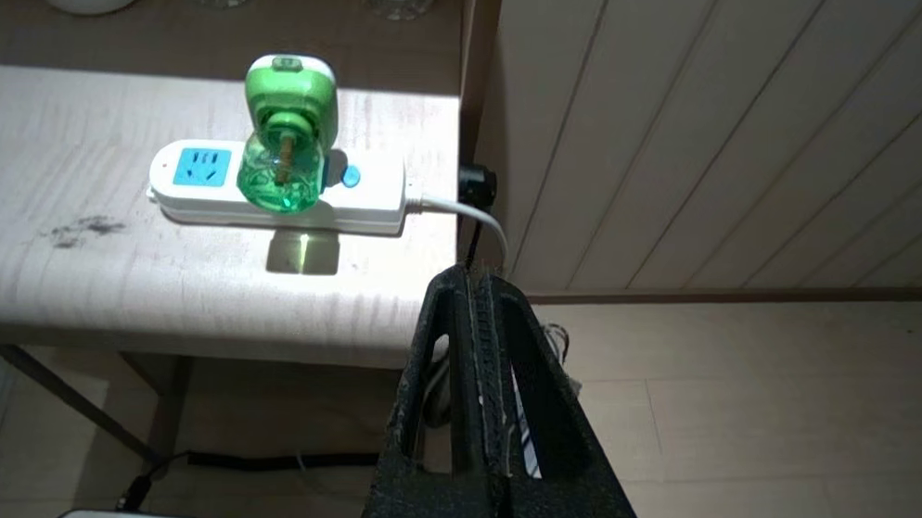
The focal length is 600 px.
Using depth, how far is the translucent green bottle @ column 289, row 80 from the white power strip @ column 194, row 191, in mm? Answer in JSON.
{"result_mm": 106}

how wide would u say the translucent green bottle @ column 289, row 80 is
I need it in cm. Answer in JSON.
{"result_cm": 4.5}

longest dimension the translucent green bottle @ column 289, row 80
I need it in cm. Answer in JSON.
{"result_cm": 8.4}

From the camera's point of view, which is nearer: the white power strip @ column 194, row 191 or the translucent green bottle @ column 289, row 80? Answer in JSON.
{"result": "translucent green bottle"}

